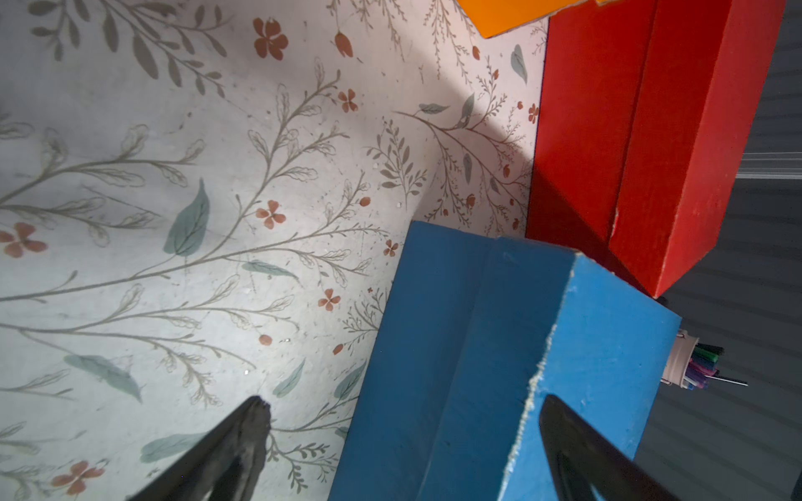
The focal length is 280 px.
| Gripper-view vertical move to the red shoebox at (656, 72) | up |
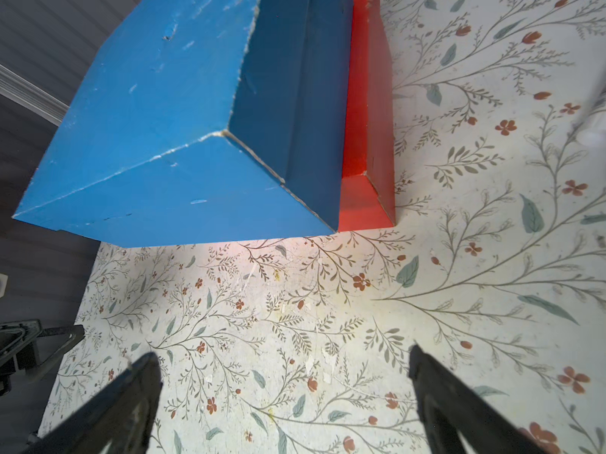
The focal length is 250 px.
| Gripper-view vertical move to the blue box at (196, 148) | up |
